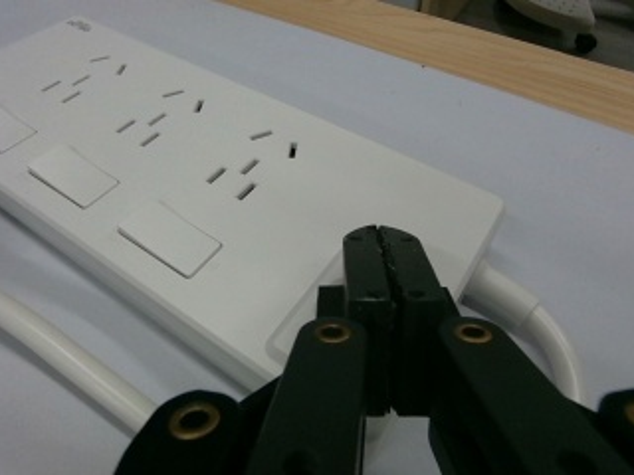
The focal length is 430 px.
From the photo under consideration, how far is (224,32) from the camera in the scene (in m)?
0.245

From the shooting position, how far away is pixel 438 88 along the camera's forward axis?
20.7 centimetres

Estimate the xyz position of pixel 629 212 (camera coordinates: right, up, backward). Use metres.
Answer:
(0.120, 0.010, -0.158)

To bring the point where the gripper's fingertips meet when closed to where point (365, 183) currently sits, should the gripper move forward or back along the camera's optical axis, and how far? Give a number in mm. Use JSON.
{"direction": "forward", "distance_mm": 24}

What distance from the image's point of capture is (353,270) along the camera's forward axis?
0.285ft

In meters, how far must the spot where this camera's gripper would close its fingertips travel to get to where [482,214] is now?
0.041

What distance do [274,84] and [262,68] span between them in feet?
0.052

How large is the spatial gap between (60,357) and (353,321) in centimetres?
7.6

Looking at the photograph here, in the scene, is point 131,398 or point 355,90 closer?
point 131,398

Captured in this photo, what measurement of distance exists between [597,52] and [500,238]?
1.647m

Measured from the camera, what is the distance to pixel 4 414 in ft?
0.398

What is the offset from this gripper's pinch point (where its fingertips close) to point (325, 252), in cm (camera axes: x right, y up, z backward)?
(-1.2, 0.4, -0.8)

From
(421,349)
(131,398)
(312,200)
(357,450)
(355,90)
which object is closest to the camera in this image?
(357,450)

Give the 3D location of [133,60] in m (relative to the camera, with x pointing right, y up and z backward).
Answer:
(-0.076, 0.074, -0.182)

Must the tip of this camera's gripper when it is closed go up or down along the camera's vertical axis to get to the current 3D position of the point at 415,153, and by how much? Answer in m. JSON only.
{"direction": "up", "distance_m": 0.044}

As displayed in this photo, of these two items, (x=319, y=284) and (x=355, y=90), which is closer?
(x=319, y=284)

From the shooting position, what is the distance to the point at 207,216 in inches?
5.08

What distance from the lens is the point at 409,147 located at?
183 millimetres

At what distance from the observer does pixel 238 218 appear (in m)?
0.128

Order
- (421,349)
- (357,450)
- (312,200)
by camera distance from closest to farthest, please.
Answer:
(357,450)
(421,349)
(312,200)

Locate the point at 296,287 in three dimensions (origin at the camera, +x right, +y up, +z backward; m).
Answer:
(-0.005, -0.013, -0.113)

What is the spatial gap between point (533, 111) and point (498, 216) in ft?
0.322

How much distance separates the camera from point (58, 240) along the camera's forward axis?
13.9 centimetres

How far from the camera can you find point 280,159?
5.62 inches

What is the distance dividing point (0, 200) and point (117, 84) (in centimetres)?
6.0

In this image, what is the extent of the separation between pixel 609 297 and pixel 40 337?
0.167 m

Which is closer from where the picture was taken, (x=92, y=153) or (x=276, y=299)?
(x=276, y=299)
